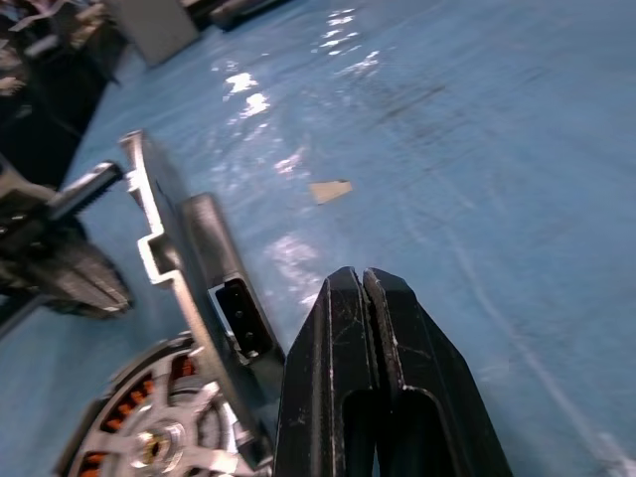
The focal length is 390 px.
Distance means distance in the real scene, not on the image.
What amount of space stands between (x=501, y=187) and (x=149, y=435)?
0.616 ft

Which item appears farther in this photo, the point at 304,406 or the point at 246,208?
the point at 246,208

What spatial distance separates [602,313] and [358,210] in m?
0.121

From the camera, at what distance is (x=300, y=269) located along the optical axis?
0.208 m

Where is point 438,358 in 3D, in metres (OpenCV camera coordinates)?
(0.022, 0.020, 0.067)

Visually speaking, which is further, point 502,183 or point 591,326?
point 502,183

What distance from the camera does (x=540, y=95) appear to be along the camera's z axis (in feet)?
0.730

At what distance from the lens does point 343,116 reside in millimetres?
300

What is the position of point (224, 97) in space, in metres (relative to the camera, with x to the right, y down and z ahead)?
(-0.096, -0.156, 0.425)

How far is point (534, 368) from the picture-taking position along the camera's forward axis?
0.131m

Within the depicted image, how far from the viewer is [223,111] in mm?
400

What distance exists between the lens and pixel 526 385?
12.9 centimetres

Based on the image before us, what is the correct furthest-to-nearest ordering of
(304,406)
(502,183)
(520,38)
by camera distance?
(520,38)
(502,183)
(304,406)

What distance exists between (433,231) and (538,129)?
84 millimetres

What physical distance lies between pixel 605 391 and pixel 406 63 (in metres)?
0.277

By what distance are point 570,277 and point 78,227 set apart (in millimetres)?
230

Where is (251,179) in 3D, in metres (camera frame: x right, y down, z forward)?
(-0.044, -0.045, 0.290)

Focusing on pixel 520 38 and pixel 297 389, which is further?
pixel 520 38

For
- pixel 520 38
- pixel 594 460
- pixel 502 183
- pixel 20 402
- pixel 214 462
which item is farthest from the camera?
pixel 520 38

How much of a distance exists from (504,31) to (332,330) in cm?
31.3

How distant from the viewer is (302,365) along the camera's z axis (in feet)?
0.227

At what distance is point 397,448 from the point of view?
0.064 metres

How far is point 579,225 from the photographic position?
0.158m
